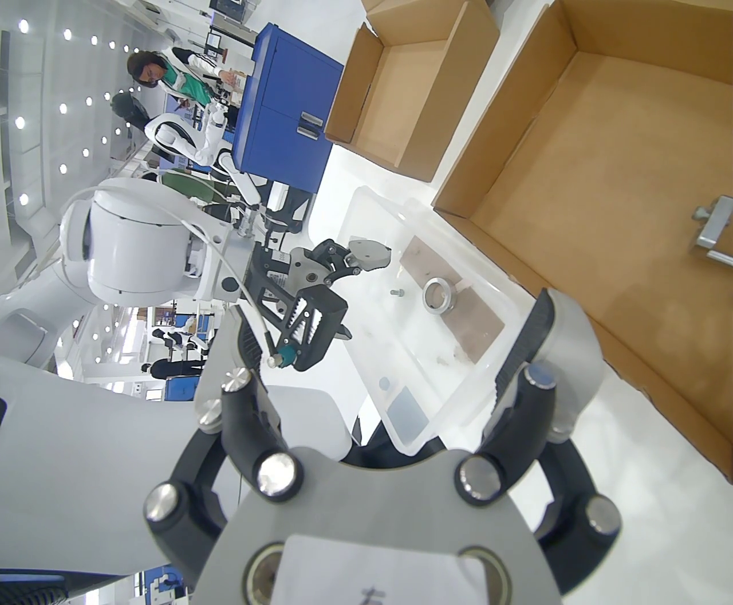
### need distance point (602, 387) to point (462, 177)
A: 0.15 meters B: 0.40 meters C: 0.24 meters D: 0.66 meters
C: 0.24 meters

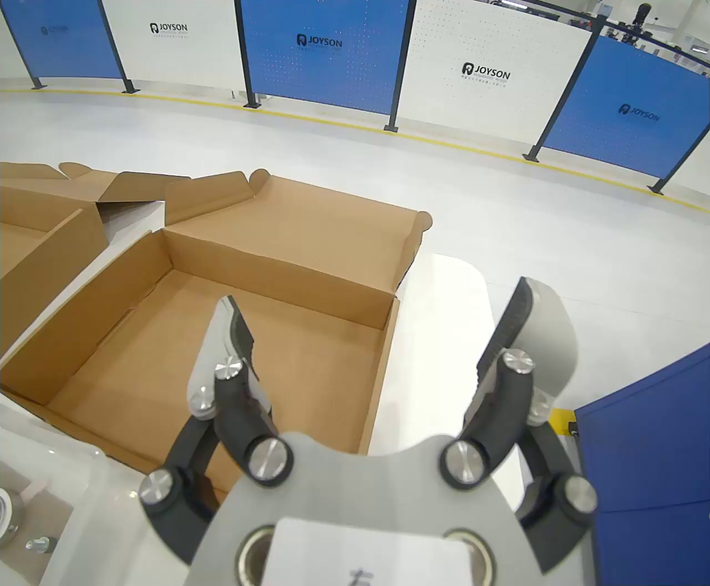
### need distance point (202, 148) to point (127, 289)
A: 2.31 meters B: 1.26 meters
A: 2.31 meters

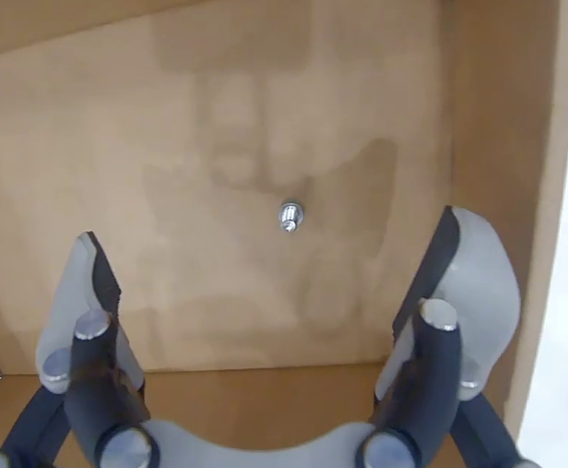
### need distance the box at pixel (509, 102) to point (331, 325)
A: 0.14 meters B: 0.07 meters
A: 0.14 meters

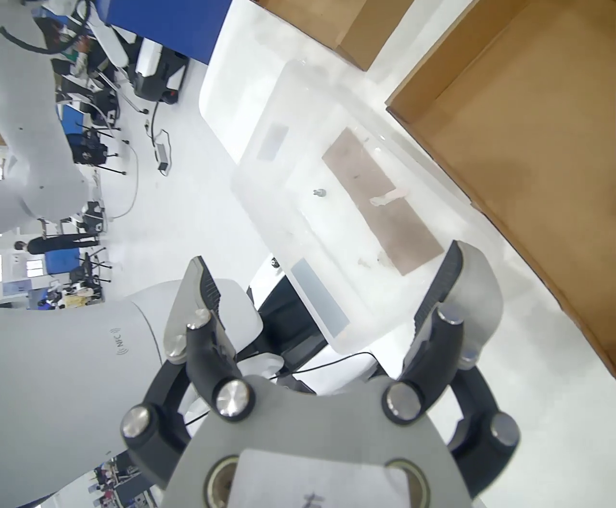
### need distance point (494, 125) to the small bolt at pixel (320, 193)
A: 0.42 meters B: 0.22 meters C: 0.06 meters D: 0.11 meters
B: 0.22 meters

